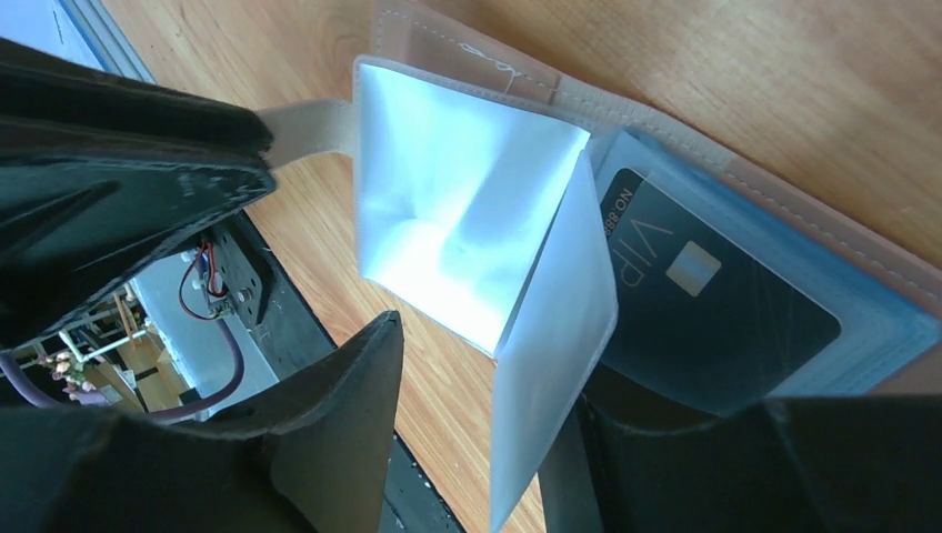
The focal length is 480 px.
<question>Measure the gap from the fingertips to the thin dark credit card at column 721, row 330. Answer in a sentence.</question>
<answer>The Euclidean distance from the gripper fingertips to the thin dark credit card at column 721, row 330 is 7.7 cm.</answer>
